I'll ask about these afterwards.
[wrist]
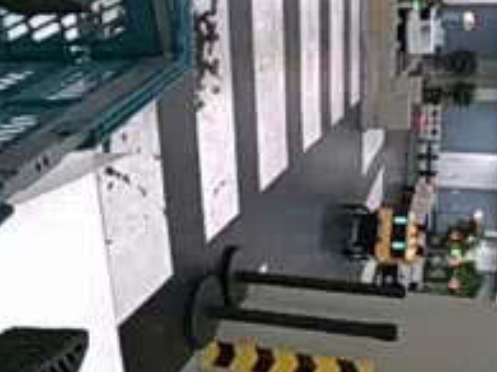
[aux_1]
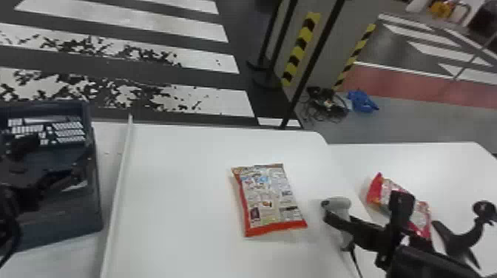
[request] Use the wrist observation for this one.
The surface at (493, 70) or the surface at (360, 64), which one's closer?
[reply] the surface at (360, 64)
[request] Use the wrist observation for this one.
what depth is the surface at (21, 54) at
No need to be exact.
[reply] 0.4 m
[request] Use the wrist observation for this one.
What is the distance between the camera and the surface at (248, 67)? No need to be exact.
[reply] 2.9 m
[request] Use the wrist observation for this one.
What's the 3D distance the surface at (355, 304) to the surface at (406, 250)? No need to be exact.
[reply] 2.7 m
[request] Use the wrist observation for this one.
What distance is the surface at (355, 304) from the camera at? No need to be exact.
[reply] 3.1 m
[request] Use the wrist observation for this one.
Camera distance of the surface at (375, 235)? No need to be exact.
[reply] 5.7 m
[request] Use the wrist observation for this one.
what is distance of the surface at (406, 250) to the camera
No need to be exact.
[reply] 5.6 m
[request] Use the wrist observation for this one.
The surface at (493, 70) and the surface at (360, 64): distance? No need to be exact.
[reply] 8.5 m
